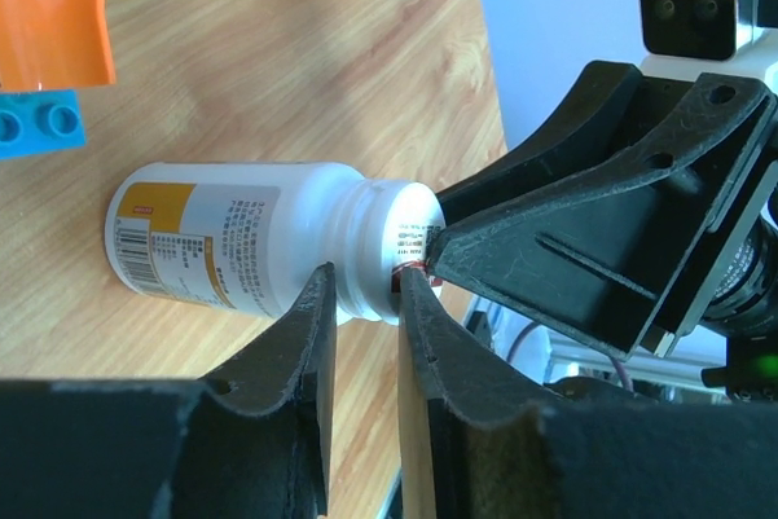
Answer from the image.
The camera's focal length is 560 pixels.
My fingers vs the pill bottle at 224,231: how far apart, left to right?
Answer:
Left: 4.2 cm.
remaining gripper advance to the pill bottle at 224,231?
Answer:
Roughly 1.7 cm.
